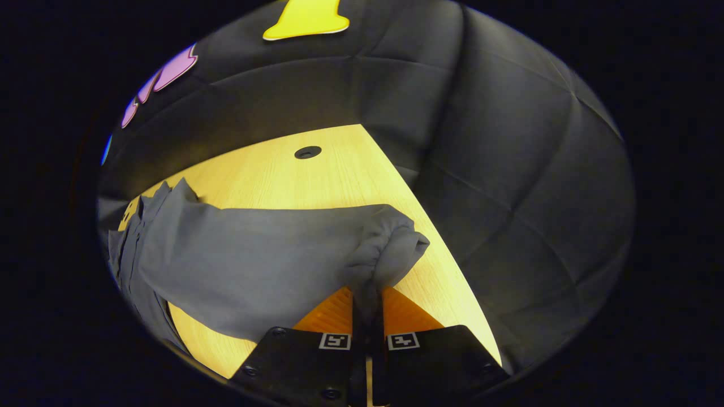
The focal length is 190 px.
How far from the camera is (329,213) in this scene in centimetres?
19.6

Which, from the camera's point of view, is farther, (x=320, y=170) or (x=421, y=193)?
(x=421, y=193)

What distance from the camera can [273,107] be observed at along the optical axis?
30.5 centimetres

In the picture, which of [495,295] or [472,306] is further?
[495,295]

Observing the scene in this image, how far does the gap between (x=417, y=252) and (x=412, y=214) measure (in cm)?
5.6

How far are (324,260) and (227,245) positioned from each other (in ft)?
0.406

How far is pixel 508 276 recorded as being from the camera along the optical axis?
0.301 meters

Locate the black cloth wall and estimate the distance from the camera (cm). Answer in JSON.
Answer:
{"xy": [509, 169], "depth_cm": 26.3}

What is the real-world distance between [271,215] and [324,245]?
82mm

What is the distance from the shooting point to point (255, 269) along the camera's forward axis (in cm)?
14.6

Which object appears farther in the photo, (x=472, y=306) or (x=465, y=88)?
(x=465, y=88)

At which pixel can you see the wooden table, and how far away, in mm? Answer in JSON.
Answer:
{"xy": [339, 175], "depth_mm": 254}

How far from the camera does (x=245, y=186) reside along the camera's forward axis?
0.253 m

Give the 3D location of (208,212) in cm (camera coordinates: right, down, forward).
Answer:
(-23.0, 0.7, 19.7)

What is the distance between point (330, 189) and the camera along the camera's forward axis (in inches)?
9.21

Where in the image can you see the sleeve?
(389, 254)

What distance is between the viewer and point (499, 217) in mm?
313

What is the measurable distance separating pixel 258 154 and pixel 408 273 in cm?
37.8

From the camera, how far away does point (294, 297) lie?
12.9 centimetres

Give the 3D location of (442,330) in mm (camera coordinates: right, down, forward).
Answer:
(38, 67, 62)

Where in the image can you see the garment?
(136, 249)
